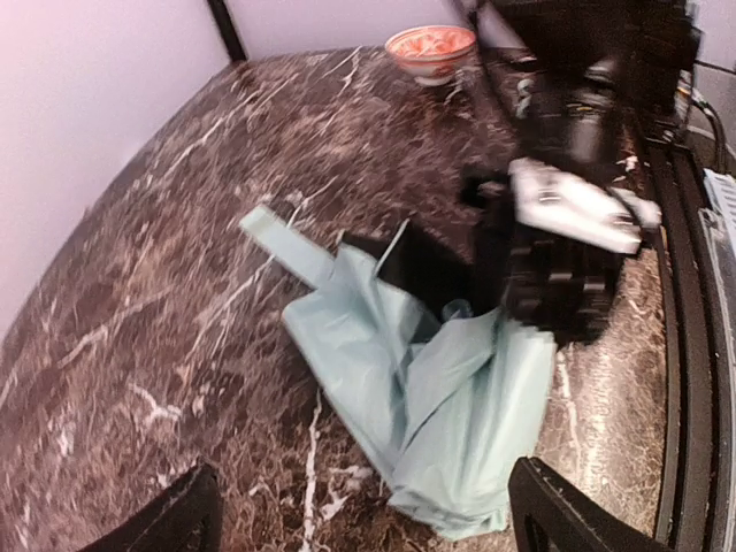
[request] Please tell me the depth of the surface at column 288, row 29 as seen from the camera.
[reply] 70.5 centimeters
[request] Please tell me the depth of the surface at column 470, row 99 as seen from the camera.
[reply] 44.3 centimeters
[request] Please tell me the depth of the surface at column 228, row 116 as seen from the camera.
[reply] 55.4 centimeters
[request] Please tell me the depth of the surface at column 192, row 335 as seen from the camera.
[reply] 31.8 centimeters
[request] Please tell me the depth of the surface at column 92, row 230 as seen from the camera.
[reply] 46.4 centimeters
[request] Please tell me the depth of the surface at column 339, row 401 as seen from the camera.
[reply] 23.0 centimeters
